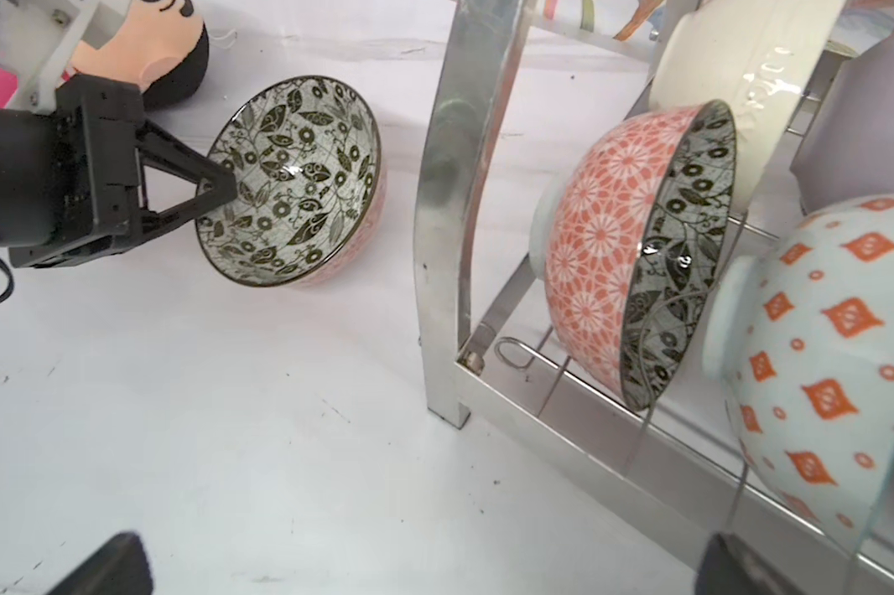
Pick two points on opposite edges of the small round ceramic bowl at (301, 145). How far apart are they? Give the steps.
Physical size ~ 12.8 cm
Edge pixels: (276, 285), (315, 75)
Size in the image = sqrt((315 - 276)**2 + (285 - 75)**2) = 214 px
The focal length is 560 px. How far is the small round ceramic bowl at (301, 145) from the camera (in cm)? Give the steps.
Depth = focal length * physical size / size in the image = 560 * 12.8 / 214 = 33.5 cm
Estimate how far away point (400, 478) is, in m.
0.263
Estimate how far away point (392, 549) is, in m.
0.245
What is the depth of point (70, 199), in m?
0.240
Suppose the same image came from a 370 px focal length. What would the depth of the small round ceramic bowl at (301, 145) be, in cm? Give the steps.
Depth = focal length * physical size / size in the image = 370 * 12.8 / 214 = 22.1 cm
